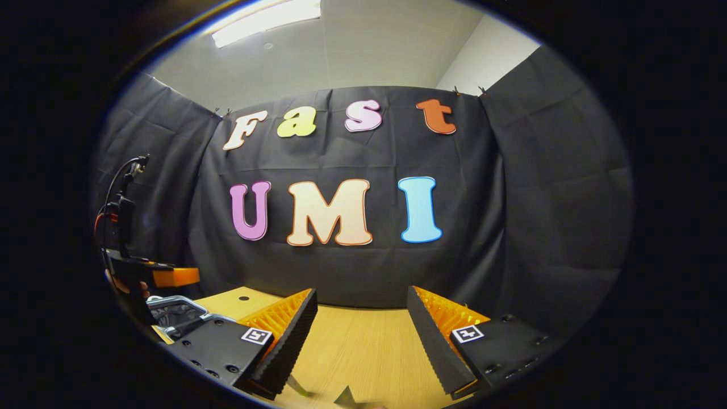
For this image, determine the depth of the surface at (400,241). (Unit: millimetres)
724
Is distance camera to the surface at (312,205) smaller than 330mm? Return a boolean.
False
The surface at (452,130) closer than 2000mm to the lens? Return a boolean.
True
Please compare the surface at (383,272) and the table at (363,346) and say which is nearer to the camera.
table at (363,346)
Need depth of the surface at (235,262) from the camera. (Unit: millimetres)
740
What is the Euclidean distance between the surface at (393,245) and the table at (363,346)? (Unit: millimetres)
463
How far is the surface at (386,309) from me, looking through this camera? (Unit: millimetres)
698
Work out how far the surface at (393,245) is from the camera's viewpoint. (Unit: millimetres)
723
